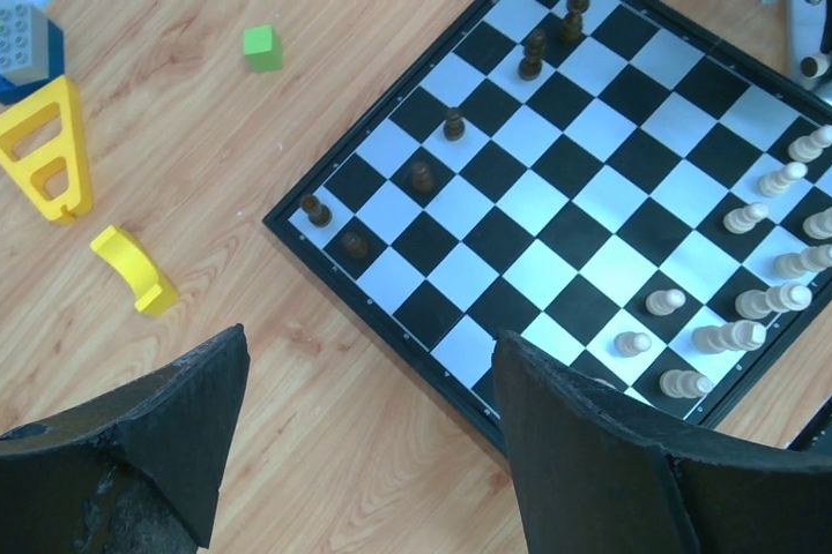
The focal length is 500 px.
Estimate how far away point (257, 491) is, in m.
0.36
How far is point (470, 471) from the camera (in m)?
0.34
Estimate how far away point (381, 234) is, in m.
0.36
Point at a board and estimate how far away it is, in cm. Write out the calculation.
Location: (604, 161)
Endpoints: (428, 52), (763, 370)
Span in pixels = √((763 − 428)² + (370 − 52)²) = 462 px
Physical span ≈ 31.3 cm
Distance from the camera = focal length × physical span ÷ span in pixels = 500 × 31.3 ÷ 462 = 33.9 cm
